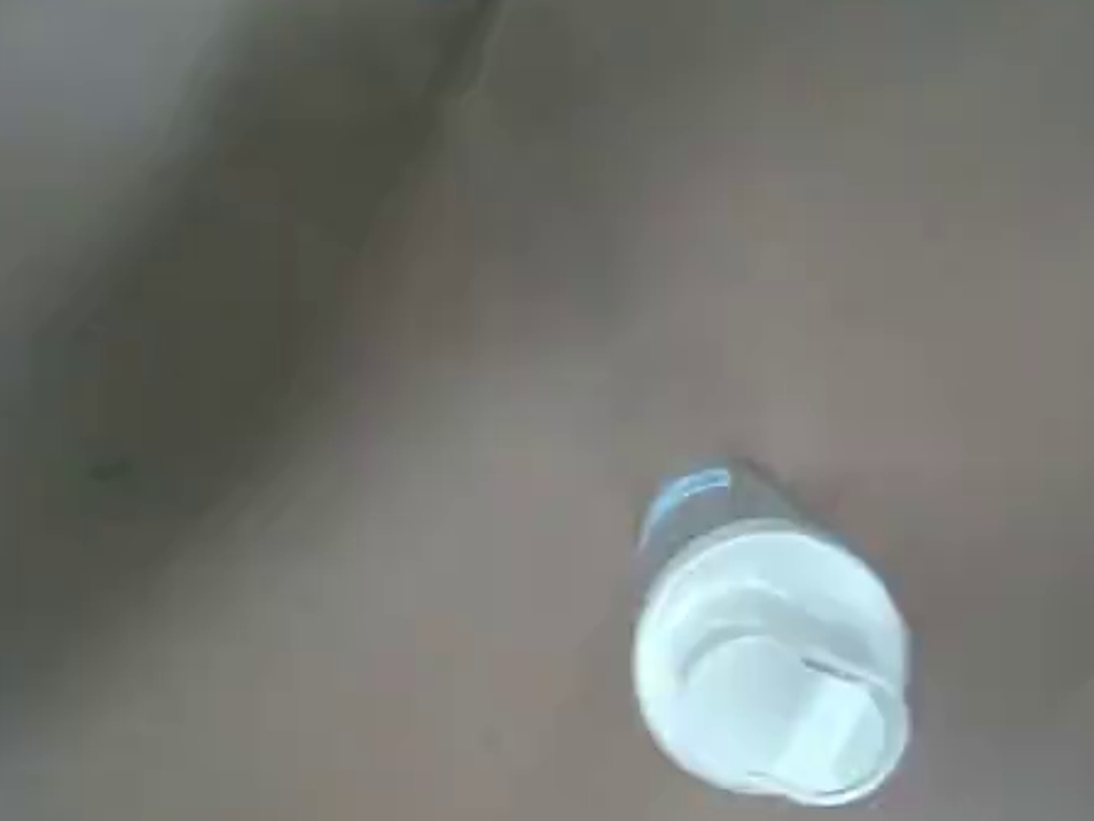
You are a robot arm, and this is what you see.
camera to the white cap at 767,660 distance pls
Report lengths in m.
0.189 metres
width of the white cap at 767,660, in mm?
58 millimetres
